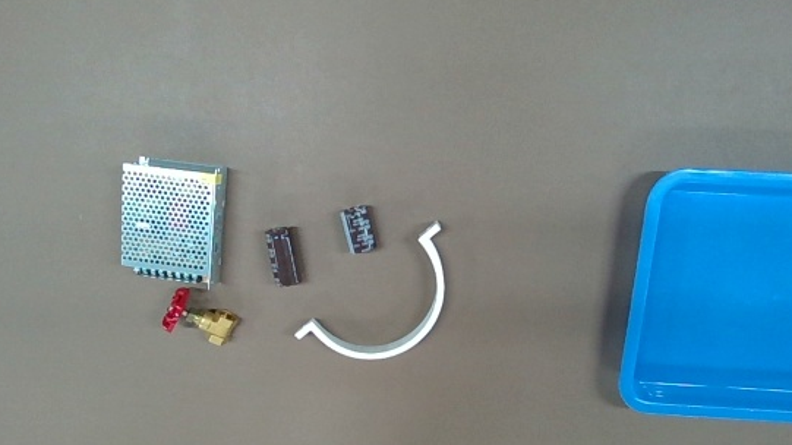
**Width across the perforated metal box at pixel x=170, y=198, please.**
106 mm

